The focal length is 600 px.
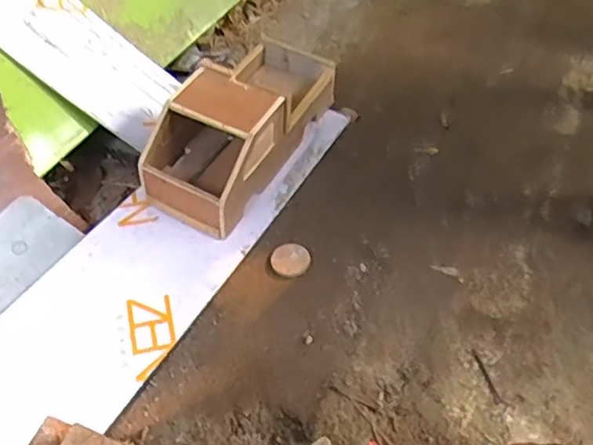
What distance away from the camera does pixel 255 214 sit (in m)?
1.025

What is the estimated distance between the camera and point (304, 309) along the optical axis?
91.1 cm

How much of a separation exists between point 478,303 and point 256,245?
36.1 cm

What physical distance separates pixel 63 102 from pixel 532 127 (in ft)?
2.839

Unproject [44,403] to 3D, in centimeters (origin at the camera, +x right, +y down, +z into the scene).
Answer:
(-33.3, 24.0, 79.7)

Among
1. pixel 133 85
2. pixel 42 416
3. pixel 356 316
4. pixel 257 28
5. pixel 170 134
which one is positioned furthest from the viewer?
pixel 257 28

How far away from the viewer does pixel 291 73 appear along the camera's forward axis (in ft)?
3.850

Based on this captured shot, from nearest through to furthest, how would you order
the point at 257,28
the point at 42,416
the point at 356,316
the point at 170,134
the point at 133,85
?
1. the point at 42,416
2. the point at 356,316
3. the point at 170,134
4. the point at 133,85
5. the point at 257,28

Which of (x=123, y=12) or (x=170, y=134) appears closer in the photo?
(x=170, y=134)

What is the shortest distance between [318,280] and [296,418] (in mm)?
223

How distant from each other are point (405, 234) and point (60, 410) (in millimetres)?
578

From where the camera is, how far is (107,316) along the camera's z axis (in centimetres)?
88.0

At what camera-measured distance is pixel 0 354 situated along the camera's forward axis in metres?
0.820

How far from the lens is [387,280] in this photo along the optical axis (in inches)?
37.07

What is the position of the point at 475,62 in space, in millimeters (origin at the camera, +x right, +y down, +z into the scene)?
(379, -339, 1274)

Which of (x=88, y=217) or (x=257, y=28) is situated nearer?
(x=88, y=217)

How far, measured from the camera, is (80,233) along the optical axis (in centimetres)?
97.2

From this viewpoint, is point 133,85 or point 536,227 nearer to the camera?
point 536,227

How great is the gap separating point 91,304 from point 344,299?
0.377 metres

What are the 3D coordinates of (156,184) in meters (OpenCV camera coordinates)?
(-0.226, -0.061, 0.972)

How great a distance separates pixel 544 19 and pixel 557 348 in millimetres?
919

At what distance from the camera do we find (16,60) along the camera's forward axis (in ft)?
3.283

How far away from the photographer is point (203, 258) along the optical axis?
0.968 metres
